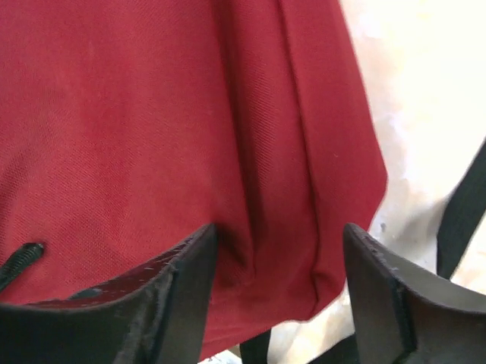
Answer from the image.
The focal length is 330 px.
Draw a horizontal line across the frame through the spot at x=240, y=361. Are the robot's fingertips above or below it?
Above.
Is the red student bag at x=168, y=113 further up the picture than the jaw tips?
Yes.
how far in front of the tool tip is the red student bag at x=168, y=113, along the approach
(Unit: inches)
1.8 in.
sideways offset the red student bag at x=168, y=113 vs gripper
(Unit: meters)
Left: 0.053 m.
